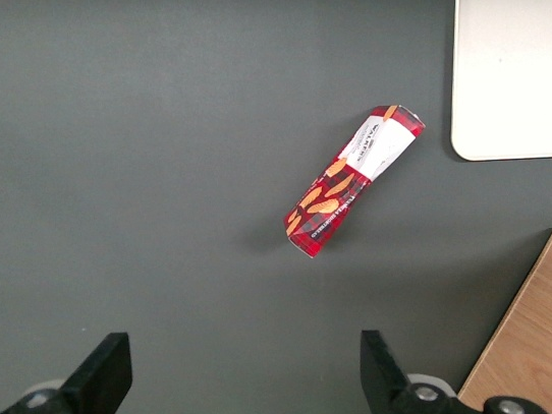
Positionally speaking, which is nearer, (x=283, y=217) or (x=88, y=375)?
(x=88, y=375)

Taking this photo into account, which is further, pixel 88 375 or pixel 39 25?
pixel 39 25

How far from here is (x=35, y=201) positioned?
58.4 centimetres

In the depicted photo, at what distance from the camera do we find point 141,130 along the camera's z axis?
565 mm

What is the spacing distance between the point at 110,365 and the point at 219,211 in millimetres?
461

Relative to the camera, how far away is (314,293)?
2.001 feet

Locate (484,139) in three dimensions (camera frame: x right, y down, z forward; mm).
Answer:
(298, -96, 565)

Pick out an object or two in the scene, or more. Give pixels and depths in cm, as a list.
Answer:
- tray (529, 56): 54.5 cm
- box (350, 178): 49.1 cm

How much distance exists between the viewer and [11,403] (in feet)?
2.117

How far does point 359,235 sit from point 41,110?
49.6 cm

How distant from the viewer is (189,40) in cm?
54.3

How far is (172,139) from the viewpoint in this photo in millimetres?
567

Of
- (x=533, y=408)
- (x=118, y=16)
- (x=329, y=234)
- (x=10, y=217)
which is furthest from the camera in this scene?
(x=10, y=217)

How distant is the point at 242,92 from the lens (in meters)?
0.555

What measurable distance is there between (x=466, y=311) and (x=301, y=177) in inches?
13.17

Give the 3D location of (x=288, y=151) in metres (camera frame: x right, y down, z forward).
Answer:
(0.018, -0.081, 0.571)

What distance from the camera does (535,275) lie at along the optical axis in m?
0.590

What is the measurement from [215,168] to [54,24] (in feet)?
0.964
